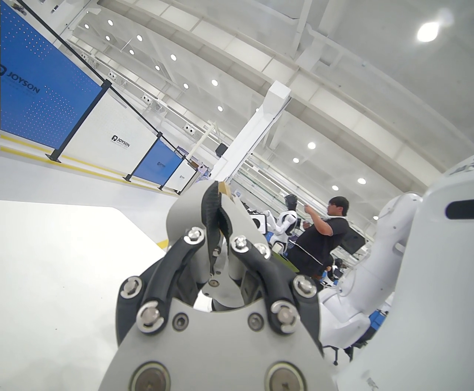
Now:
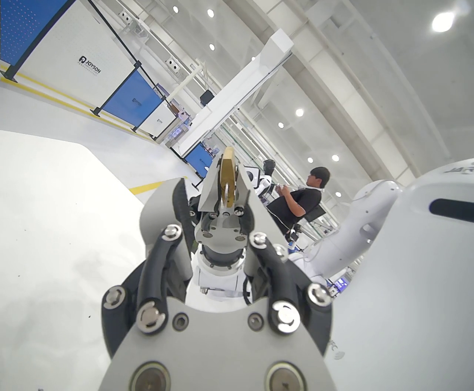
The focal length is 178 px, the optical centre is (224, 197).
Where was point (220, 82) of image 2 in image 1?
[232, 135]
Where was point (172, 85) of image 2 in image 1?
[190, 145]
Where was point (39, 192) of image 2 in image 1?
[76, 253]
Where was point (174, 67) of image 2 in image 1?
[190, 131]
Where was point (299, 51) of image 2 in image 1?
[297, 94]
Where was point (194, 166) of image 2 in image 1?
hidden
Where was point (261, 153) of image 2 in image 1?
[282, 190]
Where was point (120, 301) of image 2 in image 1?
on the gripper
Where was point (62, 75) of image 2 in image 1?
[98, 152]
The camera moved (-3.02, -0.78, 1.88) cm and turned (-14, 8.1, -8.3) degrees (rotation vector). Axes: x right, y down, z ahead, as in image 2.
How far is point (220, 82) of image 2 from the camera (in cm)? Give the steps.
Match in image 1: (232, 135)
Lens distortion: small
Without the rotation = (232, 135) rotated by (14, -8.1, 8.3) degrees = (220, 81)
Parallax in y = 81 - 82 = -1 px, too small to triangulate
Depth by eye ≈ 714.2 cm
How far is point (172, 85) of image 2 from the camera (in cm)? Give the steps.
Match in image 1: (190, 145)
Lens distortion: small
Without the rotation = (190, 145) rotated by (14, -8.1, 8.3) degrees = (170, 83)
Parallax in x = 170 - 172 = -2 px, too small to triangulate
Depth by eye ≈ 690.0 cm
